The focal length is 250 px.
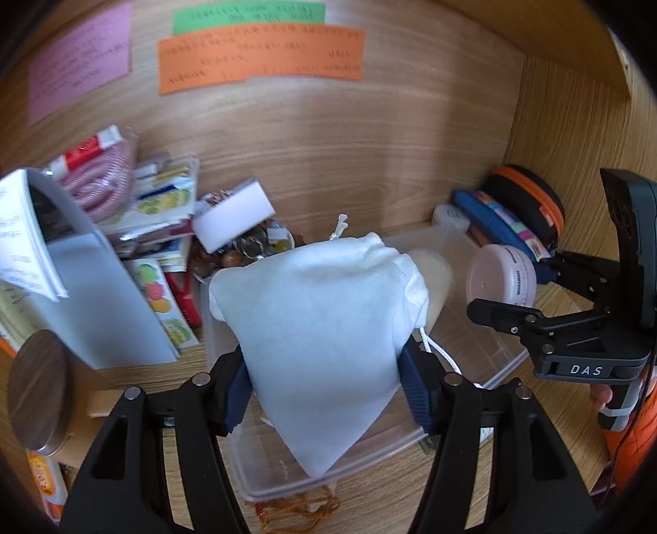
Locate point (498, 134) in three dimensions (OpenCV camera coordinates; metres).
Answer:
(0.297, -0.230, 0.320)

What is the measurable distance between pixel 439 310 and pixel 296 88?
25.2 centimetres

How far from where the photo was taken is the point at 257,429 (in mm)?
166

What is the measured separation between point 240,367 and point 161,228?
0.117m

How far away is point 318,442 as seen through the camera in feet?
0.284

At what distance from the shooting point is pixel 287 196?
28.5 cm

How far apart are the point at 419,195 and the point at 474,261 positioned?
21.6 centimetres

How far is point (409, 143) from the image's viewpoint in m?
0.293

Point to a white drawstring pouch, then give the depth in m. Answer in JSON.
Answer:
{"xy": [320, 325], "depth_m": 0.089}

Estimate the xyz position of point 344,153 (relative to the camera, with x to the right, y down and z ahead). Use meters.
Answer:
(0.020, -0.133, 0.275)

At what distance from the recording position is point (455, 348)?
0.742ft

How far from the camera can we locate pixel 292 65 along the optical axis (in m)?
0.186

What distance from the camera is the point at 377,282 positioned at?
10.0 cm

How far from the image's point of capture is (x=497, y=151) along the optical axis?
0.346 metres

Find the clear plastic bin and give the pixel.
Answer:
(263, 481)

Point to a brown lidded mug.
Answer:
(37, 394)

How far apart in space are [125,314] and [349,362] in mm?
184

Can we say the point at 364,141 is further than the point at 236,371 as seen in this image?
Yes

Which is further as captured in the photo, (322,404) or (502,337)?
(502,337)

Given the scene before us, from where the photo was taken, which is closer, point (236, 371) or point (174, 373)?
point (236, 371)
